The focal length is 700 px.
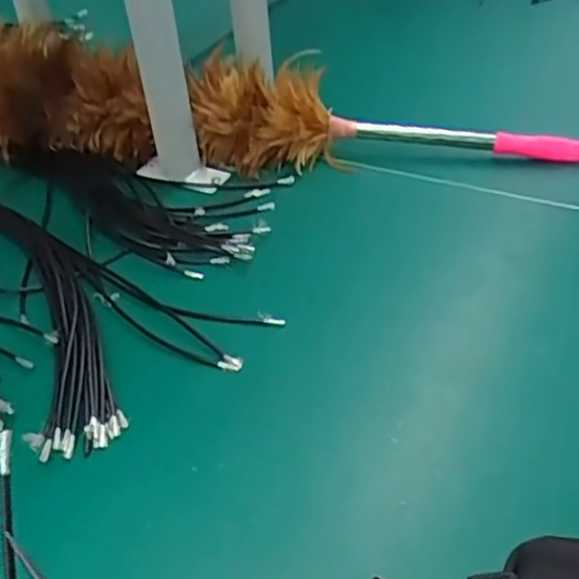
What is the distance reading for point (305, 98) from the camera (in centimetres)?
72.7

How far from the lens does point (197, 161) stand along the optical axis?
740 mm

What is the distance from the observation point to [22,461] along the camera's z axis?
1.555ft

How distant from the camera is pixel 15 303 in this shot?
0.60 meters

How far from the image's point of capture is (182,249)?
2.081 ft

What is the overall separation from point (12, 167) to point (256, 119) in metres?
0.28

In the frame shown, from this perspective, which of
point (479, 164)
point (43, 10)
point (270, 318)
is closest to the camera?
point (270, 318)

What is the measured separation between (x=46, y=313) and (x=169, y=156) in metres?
0.24

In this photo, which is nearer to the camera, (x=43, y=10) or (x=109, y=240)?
(x=109, y=240)

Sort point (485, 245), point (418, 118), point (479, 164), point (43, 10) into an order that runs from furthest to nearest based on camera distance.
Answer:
point (418, 118), point (43, 10), point (479, 164), point (485, 245)

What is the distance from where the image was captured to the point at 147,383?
519 millimetres

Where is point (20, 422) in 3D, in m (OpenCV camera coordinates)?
(-0.190, 0.094, 0.490)

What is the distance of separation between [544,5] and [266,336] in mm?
755

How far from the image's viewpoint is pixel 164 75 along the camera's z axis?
0.69 m

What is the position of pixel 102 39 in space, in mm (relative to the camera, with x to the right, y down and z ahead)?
(-301, -403, 1132)

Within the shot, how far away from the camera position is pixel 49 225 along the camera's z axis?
0.68m

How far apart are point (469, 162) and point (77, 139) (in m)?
0.42

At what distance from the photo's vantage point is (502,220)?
645mm

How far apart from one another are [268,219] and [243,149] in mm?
118

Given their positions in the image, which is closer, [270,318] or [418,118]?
[270,318]

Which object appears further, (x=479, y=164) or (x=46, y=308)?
(x=479, y=164)

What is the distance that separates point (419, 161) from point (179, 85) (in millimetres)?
255

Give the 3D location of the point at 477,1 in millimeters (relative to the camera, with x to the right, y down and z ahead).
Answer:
(313, -480, 1181)
